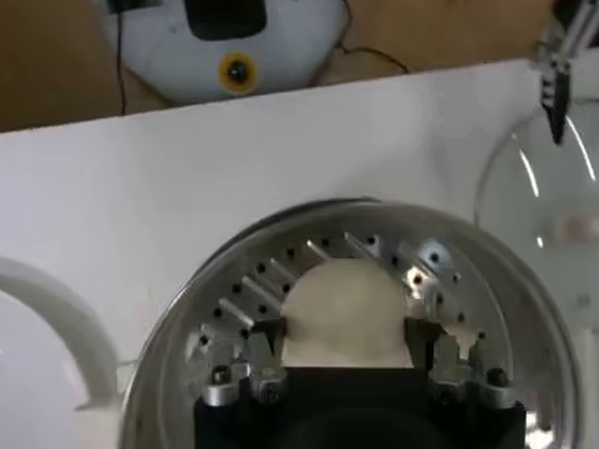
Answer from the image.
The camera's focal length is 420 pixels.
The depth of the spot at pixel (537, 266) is 48.6 cm.
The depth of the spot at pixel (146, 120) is 44.2 cm.
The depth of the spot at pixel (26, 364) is 43.3 cm.
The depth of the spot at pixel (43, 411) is 43.6 cm.
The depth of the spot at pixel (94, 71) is 111.9 cm.
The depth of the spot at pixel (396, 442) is 12.1 cm.
